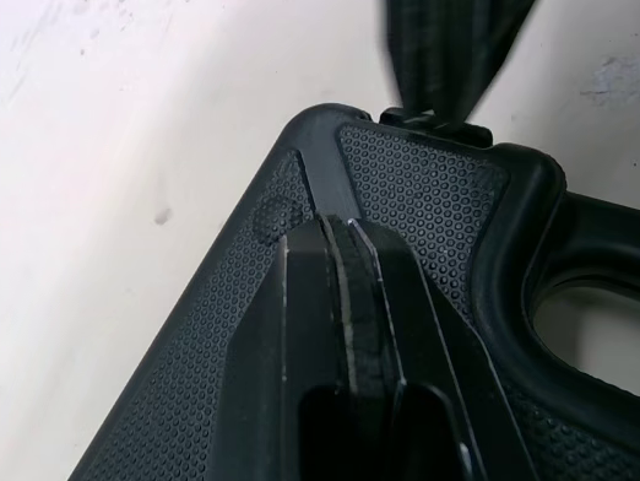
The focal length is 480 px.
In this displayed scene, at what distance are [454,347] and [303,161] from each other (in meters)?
0.07

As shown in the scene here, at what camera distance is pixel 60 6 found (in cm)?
38.9

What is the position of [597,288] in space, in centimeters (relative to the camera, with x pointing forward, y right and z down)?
(10.9, 6.3, 1.1)

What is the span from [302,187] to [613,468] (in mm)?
78

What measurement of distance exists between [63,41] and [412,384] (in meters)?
0.40

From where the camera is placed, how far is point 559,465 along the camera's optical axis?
68 mm

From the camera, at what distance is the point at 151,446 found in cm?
10.1

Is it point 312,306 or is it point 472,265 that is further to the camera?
point 472,265

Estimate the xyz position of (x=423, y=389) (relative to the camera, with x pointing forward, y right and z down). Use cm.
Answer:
(5.5, 1.2, 1.7)

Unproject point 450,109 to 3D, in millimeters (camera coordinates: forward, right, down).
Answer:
(104, 28, -28)

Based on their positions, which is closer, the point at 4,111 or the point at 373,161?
the point at 373,161

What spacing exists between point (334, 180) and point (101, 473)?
8.2 centimetres

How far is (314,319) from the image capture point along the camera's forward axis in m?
0.06

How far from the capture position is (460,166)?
9.8 cm

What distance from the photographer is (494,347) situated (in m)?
0.08

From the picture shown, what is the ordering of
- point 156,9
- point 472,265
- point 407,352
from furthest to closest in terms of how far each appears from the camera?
point 156,9, point 472,265, point 407,352

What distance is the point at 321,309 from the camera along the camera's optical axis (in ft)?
0.20

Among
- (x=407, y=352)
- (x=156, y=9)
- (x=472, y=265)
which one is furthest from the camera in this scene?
(x=156, y=9)

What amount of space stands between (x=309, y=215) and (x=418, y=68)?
3.8cm

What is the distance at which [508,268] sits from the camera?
0.09m

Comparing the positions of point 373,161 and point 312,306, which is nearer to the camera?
point 312,306

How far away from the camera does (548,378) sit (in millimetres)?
74
